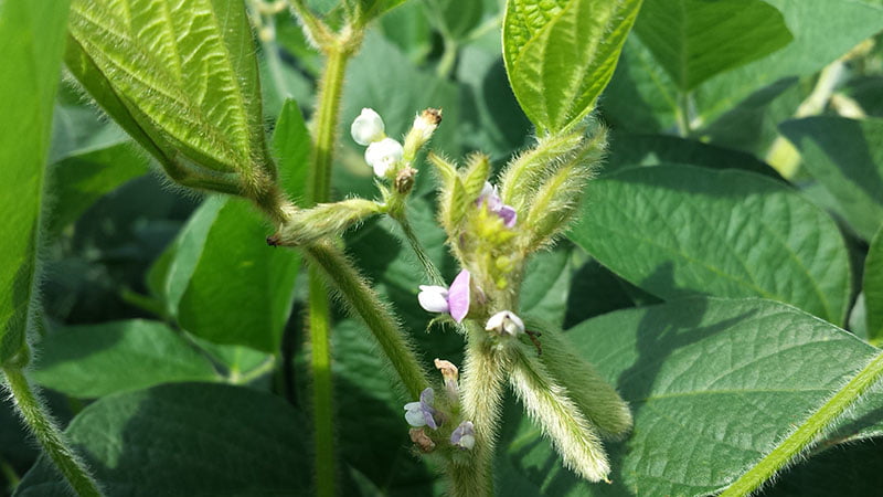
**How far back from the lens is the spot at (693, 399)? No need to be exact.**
23 cm

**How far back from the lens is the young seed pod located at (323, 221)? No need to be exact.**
20 cm

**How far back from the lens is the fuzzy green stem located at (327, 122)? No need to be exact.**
25 cm

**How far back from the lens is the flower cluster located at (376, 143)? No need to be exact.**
22 cm

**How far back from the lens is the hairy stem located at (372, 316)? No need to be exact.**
22 cm

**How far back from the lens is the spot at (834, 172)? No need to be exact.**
29 cm

